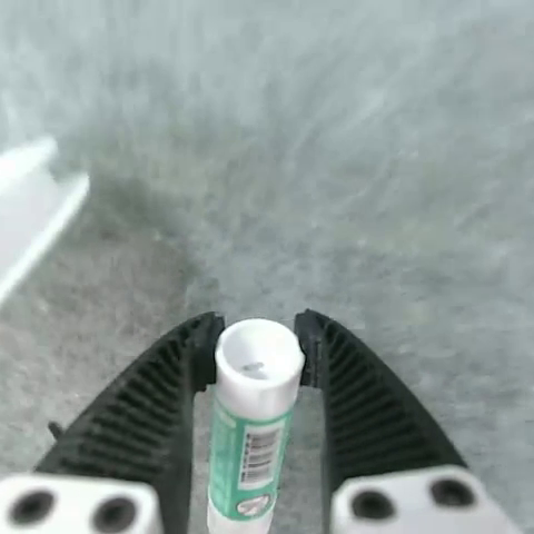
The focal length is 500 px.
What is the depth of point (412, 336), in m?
0.17
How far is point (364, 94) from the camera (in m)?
0.15
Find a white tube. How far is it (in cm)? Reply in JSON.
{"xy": [257, 355], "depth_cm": 12.5}
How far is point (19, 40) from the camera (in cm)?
15.4
